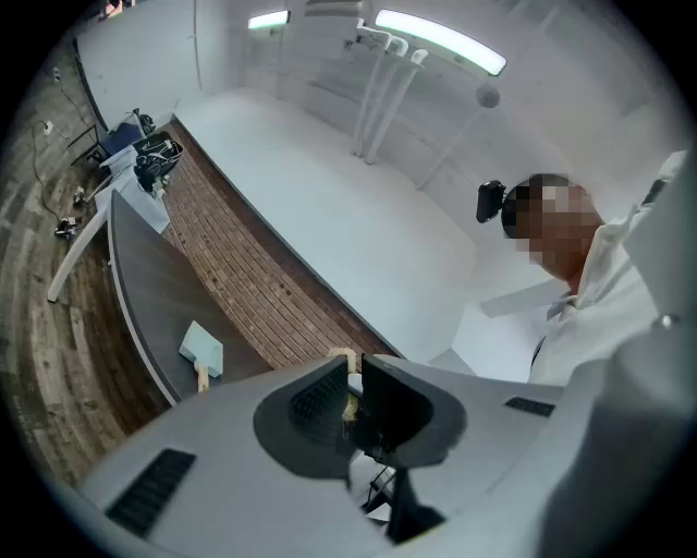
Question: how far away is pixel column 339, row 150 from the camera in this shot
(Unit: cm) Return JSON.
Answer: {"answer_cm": 171}

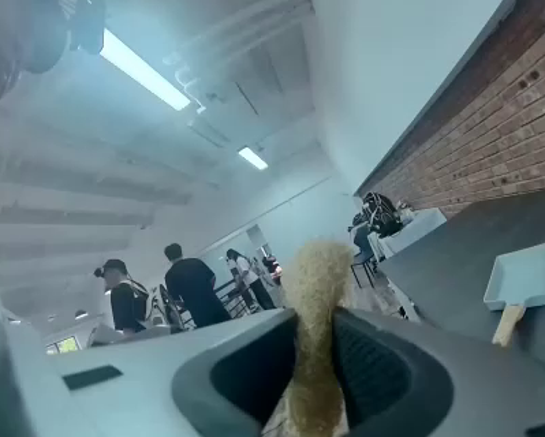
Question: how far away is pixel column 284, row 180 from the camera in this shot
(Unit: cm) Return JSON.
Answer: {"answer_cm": 506}

